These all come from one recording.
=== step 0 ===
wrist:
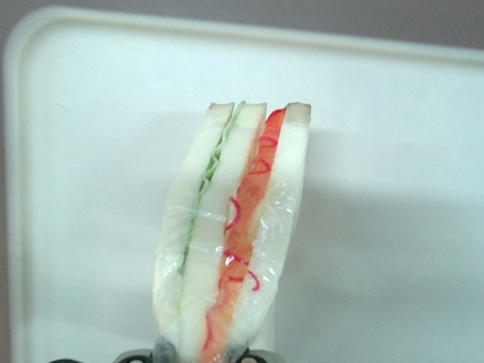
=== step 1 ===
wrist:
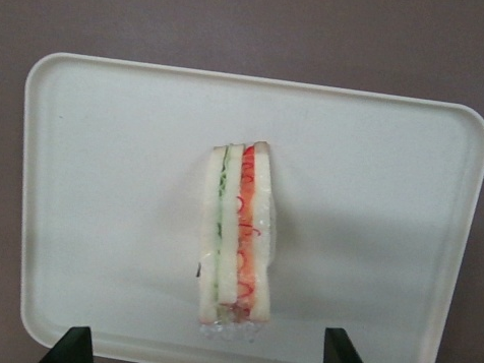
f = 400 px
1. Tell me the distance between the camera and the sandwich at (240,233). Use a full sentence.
Relative to the camera, the sandwich at (240,233) sits at a depth of 11.3 in.
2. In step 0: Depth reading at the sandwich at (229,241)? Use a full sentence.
The image puts the sandwich at (229,241) at a depth of 5.6 in.
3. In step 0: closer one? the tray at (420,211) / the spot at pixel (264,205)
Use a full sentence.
Between the spot at pixel (264,205) and the tray at (420,211), the nearer to the camera turns out to be the spot at pixel (264,205).
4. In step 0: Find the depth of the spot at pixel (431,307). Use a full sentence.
The distance between the lens and the spot at pixel (431,307) is 9.4 in.
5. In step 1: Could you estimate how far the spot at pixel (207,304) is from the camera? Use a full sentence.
The camera sees the spot at pixel (207,304) at a depth of 11.1 in.
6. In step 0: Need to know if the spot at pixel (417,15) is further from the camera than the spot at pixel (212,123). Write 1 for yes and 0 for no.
1
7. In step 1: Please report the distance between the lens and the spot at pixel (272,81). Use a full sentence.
The spot at pixel (272,81) sits 12.7 in from the camera.
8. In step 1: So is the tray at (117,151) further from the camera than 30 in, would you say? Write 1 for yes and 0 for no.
0
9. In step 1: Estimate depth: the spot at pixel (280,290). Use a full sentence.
The image puts the spot at pixel (280,290) at a depth of 13.6 in.
